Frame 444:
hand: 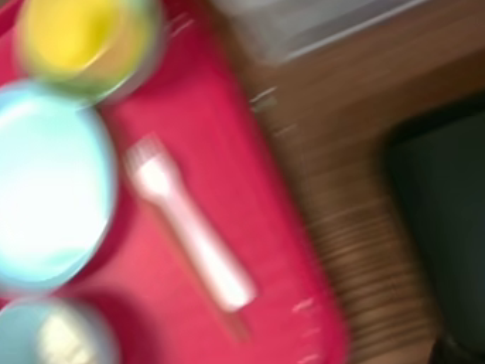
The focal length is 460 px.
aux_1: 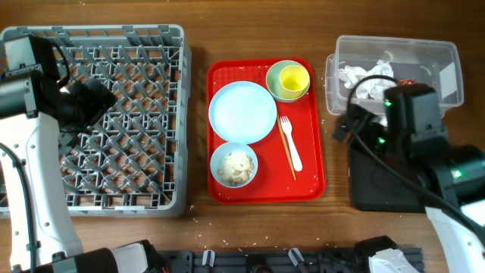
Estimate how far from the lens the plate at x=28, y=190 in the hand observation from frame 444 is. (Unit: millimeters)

406

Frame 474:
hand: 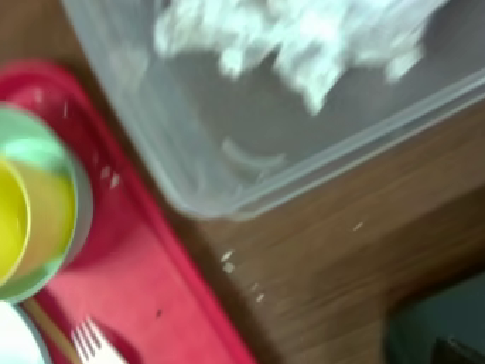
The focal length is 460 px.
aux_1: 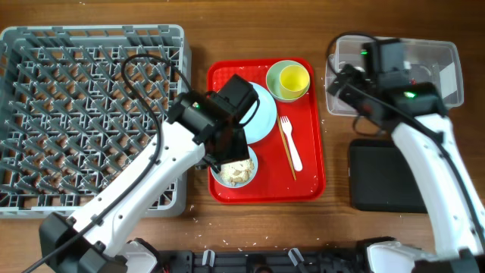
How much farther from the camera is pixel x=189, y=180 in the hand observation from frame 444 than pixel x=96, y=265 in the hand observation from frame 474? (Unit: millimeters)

68

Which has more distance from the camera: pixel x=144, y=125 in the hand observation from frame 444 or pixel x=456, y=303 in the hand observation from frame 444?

pixel x=144, y=125 in the hand observation from frame 444

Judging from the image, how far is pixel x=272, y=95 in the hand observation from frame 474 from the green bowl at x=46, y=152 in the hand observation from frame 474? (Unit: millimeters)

140

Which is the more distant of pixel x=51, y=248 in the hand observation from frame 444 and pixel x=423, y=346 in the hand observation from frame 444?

pixel x=51, y=248 in the hand observation from frame 444

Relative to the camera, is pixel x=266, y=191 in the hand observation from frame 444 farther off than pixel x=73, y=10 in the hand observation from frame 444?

yes

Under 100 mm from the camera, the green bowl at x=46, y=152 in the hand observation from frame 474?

no

